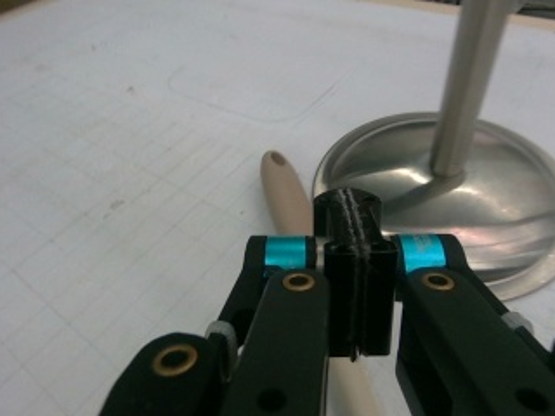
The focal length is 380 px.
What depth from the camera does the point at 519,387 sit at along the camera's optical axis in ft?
0.137

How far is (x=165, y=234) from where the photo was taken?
0.221m

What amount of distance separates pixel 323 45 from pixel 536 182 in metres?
0.228

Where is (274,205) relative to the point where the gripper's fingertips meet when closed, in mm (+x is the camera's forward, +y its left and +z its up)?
(94, 18, 8)

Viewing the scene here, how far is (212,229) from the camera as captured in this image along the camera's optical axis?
0.718 feet

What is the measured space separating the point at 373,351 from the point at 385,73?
0.276 meters

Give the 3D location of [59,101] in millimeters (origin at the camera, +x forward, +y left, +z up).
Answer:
(346, 191, 94)

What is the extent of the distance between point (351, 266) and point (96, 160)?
0.840ft

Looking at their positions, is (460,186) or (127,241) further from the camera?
(127,241)

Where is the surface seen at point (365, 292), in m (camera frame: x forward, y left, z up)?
(0.072, -0.017, -0.016)

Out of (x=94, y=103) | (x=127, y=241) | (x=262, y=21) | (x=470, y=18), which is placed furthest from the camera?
(x=262, y=21)

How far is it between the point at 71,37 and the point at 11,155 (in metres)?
0.216

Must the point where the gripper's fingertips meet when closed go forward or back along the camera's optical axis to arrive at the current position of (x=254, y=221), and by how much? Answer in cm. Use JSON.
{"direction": "forward", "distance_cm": 10.7}

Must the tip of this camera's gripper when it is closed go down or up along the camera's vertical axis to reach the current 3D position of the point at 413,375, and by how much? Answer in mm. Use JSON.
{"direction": "down", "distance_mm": 23}

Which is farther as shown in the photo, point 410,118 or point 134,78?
point 134,78

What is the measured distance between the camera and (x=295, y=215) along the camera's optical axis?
0.196 meters

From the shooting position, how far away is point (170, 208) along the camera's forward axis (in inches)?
9.22

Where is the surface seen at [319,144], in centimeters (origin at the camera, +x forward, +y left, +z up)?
(25.5, -2.9, 4.3)

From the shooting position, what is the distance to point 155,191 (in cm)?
24.7

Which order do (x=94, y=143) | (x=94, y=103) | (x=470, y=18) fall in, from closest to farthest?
1. (x=470, y=18)
2. (x=94, y=143)
3. (x=94, y=103)

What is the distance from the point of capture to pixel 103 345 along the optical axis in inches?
7.14

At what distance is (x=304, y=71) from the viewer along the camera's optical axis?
1.055 ft

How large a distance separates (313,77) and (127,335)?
237mm

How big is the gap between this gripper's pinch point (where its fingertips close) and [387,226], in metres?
0.093

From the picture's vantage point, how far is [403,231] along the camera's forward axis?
0.190 m

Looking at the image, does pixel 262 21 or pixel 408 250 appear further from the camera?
pixel 262 21

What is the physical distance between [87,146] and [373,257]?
0.279 meters
